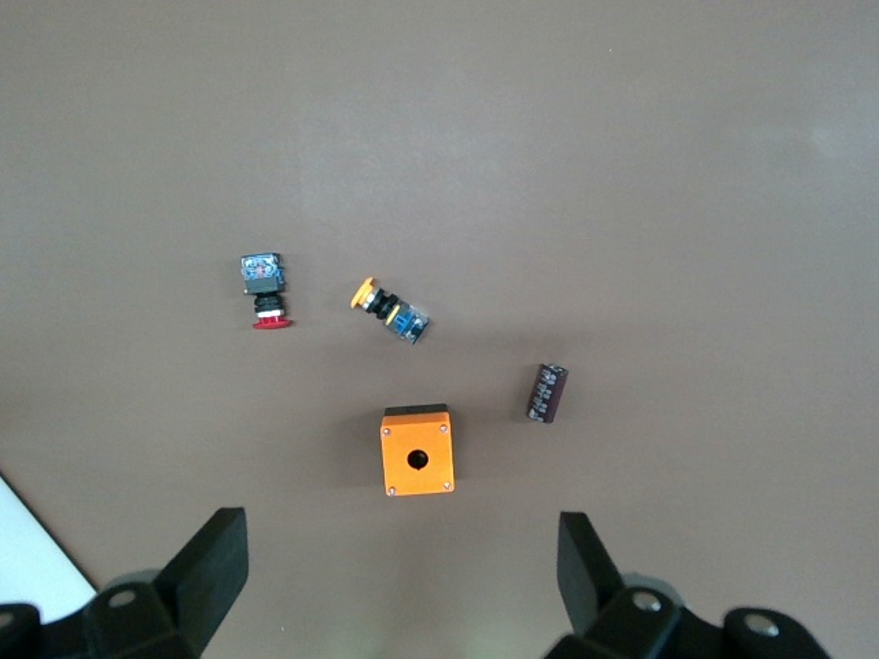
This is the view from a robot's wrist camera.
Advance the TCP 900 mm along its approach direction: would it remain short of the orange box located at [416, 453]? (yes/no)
no
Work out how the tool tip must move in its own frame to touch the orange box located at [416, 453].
13 mm left, 115 mm down, 389 mm forward
